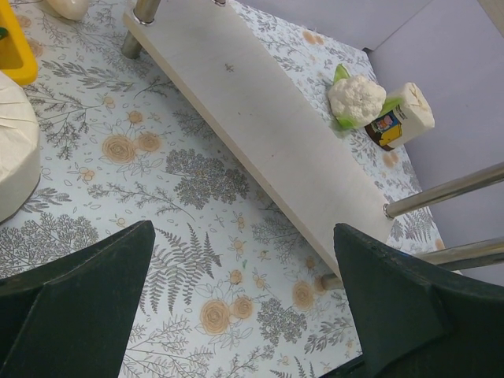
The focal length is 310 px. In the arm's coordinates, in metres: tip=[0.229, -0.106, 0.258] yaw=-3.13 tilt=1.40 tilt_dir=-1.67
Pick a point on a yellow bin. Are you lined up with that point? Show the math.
Yellow bin: pixel (18, 63)
Where the gripper would land if lowered vertically: (121, 297)
Offset right in the picture ≈ -0.153 m
Offset up in the picture ≈ 0.199 m
Picture right, in the arm's axes = (cos(yaw), sin(yaw)) = (cos(-3.13), sin(-3.13)) = (-1.000, -0.012)
Picture up, in the arm's axes = (-sin(yaw), cos(yaw)) = (0.012, -1.000)
Move = offset right × picture right + offset up × picture up = -0.153 × (-1.000, -0.012) + 0.199 × (0.012, -1.000) = (0.155, -0.197) m
Target = tip + move = (0.229, -0.106) + (0.155, -0.197) = (0.384, -0.303) m
Length of the move = √(0.155² + (-0.197)²) = 0.251 m
Lined up (within 0.02 m)? 0.251 ≥ 0.02, so no
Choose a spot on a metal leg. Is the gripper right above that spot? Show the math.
Metal leg: pixel (485, 177)
Where the gripper would land if lowered vertically: (121, 297)
Offset right in the picture ≈ 0.387 m
Offset up in the picture ≈ 0.161 m
Picture right, in the arm's axes = (cos(yaw), sin(yaw)) = (cos(-3.13), sin(-3.13)) = (-1.000, -0.012)
Picture up, in the arm's axes = (-sin(yaw), cos(yaw)) = (0.012, -1.000)
Move = offset right × picture right + offset up × picture up = 0.387 × (-1.000, -0.012) + 0.161 × (0.012, -1.000) = (-0.385, -0.166) m
Target = tip + move = (0.229, -0.106) + (-0.385, -0.166) = (-0.156, -0.272) m
Length of the move = √((-0.385)² + (-0.166)²) = 0.419 m
Lined up (within 0.02 m)? 0.419 ≥ 0.02, so no
